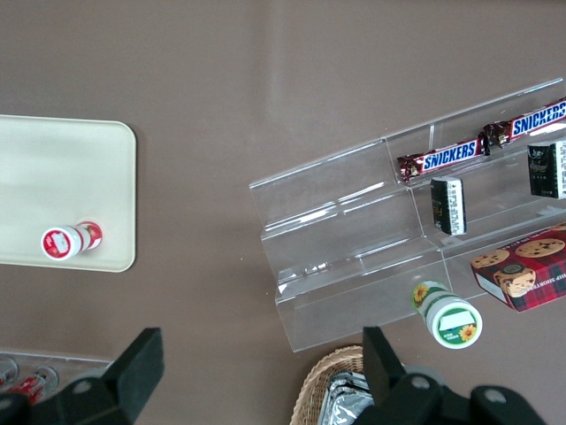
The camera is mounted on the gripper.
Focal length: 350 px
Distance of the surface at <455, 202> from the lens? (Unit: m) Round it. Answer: 0.45 m
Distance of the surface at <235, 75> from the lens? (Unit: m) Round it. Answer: 0.56 m
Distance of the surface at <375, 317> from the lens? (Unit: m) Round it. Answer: 0.49 m
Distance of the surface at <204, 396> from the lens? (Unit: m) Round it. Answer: 0.64 m
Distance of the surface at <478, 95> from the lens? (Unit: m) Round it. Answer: 0.55 m
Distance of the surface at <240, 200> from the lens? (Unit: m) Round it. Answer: 0.59 m
